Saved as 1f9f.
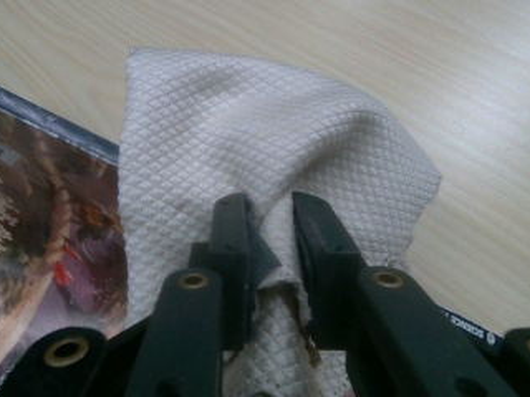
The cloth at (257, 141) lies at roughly 9.6 cm from the camera.
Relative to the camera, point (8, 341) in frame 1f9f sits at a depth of 14.9 cm.
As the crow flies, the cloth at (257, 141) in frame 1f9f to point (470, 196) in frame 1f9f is 16.1 cm.
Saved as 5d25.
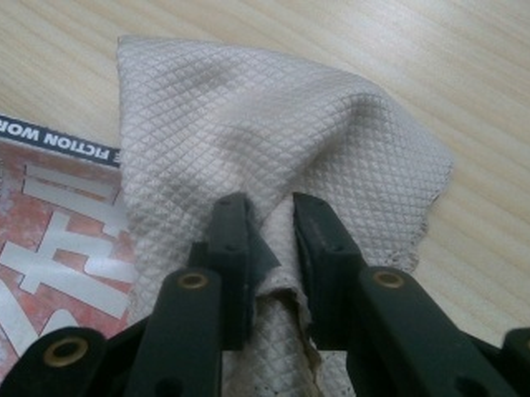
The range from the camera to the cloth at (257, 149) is 9.2 cm.
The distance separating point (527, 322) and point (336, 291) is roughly 9.6 cm.
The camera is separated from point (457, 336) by 5.6 cm.
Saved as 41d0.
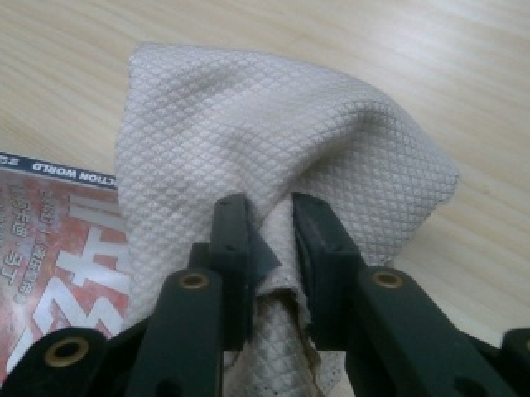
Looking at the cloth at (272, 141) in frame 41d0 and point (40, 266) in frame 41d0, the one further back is point (40, 266) in frame 41d0.
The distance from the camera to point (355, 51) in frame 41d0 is 21.5 cm.
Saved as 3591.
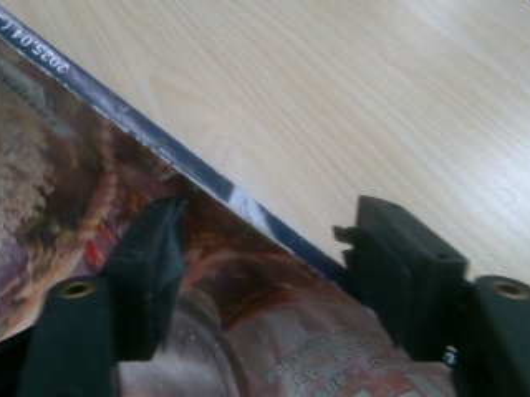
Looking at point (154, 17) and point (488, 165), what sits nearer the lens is point (488, 165).
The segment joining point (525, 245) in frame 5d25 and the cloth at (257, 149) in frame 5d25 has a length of 11.2 cm.
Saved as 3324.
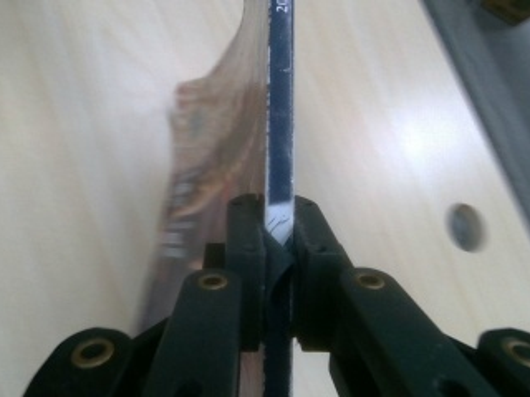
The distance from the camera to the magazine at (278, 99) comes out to 8.7 cm.
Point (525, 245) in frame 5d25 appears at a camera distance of 13.9 cm.
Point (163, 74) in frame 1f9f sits 10.3 cm from the camera.
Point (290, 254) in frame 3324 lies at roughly 8.5 cm from the camera.
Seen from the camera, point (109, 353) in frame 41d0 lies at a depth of 5.7 cm.
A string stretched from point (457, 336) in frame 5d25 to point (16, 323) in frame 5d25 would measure 11.7 cm.
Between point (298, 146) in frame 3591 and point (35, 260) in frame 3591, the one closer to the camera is point (35, 260) in frame 3591.
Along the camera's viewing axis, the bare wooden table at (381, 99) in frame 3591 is 26.4 cm out.
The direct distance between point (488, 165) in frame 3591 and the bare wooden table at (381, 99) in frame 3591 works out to 8.0 cm.
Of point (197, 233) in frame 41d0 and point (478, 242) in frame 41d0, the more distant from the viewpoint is point (478, 242) in frame 41d0.
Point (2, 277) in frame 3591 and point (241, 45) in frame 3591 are 22.6 cm apart.
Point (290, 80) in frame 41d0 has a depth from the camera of 10.9 cm.
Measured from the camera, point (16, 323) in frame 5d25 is 10.4 cm away.
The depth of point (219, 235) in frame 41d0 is 7.7 cm.
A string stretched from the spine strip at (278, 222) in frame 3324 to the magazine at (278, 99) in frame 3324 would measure 2.9 cm.
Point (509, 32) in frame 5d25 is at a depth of 17.5 cm.
